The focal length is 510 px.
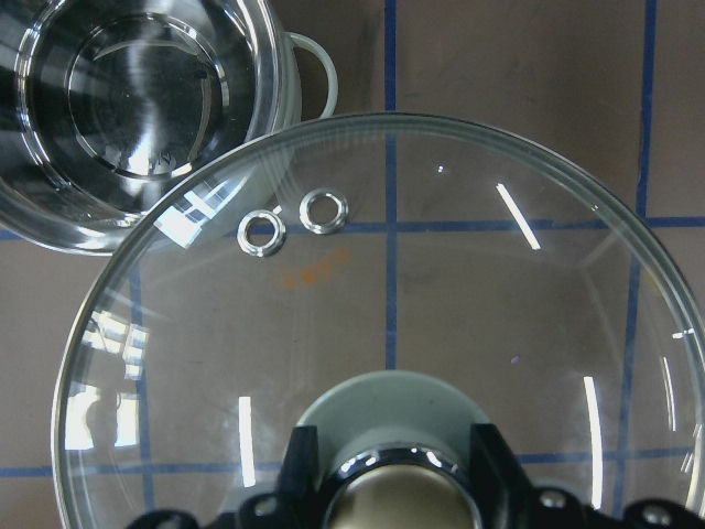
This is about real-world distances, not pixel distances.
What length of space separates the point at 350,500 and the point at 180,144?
1.202 ft

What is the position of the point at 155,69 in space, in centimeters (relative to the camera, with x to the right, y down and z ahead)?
(-16.6, -15.6, 41.5)

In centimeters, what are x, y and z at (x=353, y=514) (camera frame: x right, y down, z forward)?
(-0.1, 6.0, 12.0)

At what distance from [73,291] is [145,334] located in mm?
320

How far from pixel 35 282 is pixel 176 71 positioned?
0.788 ft

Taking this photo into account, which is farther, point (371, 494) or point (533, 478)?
point (533, 478)

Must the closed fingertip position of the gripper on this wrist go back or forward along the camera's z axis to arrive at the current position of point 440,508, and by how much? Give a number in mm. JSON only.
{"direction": "back", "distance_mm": 38}

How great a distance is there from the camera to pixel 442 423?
0.142 meters

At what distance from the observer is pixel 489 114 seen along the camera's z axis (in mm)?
461

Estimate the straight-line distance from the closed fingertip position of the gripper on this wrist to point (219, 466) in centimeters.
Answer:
11.3

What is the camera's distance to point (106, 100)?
0.417 metres

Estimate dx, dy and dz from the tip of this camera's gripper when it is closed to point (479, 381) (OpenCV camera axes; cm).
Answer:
(10.2, 5.4, 31.9)

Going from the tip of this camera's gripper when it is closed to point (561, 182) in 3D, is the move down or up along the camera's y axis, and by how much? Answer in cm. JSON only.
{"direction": "up", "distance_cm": 9.0}

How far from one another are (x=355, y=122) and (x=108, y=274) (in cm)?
11.0

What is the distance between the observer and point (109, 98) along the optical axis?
41.7cm

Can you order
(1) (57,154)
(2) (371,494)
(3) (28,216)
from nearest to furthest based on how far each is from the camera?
(2) (371,494) → (3) (28,216) → (1) (57,154)

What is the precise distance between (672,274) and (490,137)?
0.272 feet

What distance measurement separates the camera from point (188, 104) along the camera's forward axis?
417mm

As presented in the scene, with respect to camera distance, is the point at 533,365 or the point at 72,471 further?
the point at 533,365

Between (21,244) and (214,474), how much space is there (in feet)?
1.176

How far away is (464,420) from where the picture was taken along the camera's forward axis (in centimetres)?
14.4

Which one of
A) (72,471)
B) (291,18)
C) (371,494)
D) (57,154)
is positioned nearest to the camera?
(371,494)

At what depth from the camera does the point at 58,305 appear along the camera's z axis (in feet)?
1.566

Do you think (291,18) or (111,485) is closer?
(111,485)

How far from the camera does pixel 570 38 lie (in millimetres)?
453

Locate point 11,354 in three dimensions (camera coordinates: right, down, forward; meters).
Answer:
(-0.331, 0.089, 0.483)

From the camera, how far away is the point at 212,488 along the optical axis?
23.2cm
